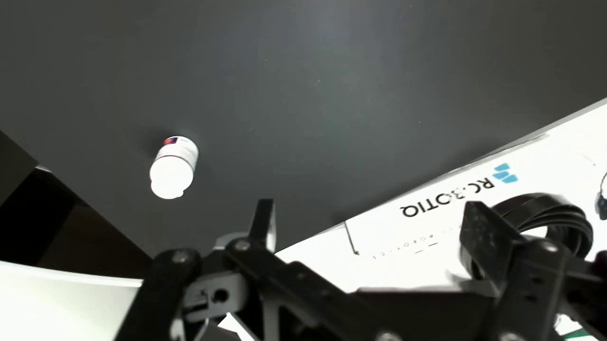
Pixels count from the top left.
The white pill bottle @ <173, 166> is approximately 5.5 centimeters in width.
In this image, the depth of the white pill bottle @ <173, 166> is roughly 47.4 centimeters.
